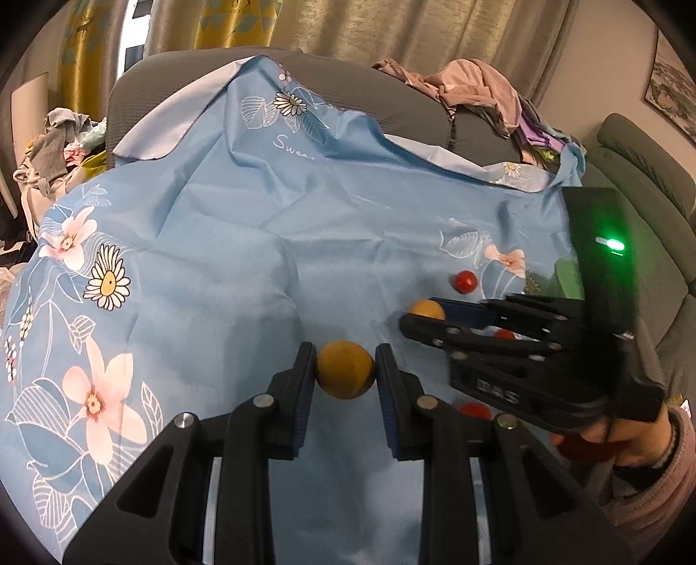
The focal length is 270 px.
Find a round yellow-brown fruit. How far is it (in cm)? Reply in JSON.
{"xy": [344, 365], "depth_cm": 10.4}
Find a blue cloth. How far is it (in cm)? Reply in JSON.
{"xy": [177, 281], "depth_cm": 18.1}
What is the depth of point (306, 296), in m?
0.234
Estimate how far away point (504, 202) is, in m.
0.530
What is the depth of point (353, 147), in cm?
45.5
